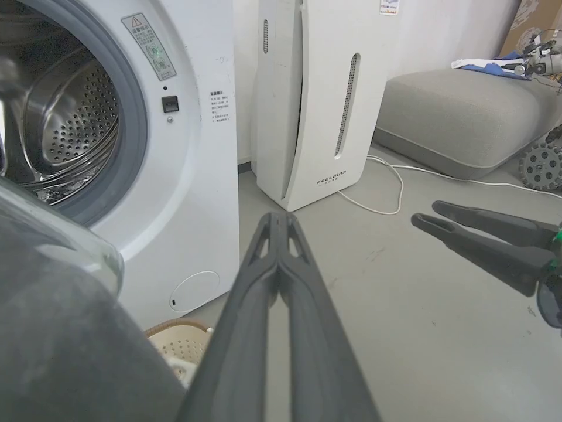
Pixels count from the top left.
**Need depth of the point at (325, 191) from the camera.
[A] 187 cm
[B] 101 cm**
[B]

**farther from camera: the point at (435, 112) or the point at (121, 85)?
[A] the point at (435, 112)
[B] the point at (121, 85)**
[A]

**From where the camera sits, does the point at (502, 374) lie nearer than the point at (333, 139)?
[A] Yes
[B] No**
[A]

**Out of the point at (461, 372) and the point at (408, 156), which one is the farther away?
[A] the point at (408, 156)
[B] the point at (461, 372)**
[A]

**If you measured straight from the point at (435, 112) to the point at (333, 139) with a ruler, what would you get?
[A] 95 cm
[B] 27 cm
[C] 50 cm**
[C]

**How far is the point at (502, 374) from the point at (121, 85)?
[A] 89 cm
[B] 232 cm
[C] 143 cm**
[A]

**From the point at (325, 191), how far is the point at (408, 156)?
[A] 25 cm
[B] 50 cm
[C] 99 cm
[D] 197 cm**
[B]

